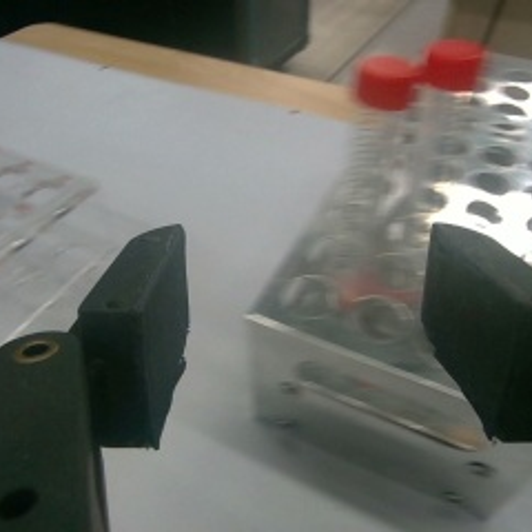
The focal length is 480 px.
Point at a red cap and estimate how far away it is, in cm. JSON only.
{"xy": [453, 56], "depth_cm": 15.6}
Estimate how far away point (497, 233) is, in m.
0.19
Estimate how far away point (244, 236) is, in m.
0.30
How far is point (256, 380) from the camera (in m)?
0.19
